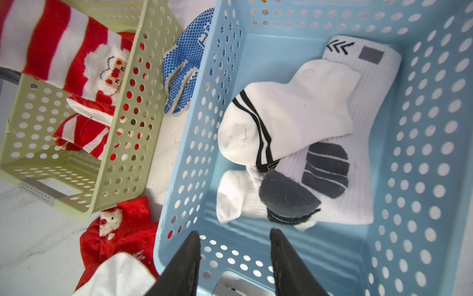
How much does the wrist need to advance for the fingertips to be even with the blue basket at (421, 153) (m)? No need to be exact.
About 0.06 m, forward only.
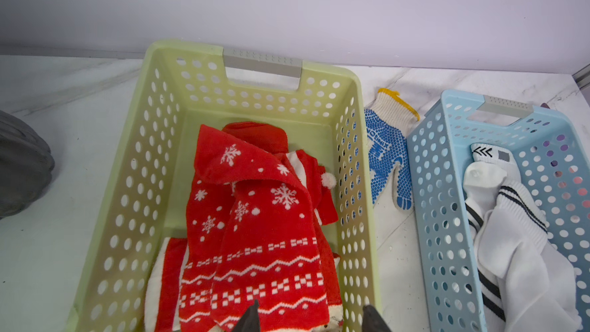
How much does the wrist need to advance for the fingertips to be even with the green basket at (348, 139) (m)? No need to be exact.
About 0.19 m, forward only.
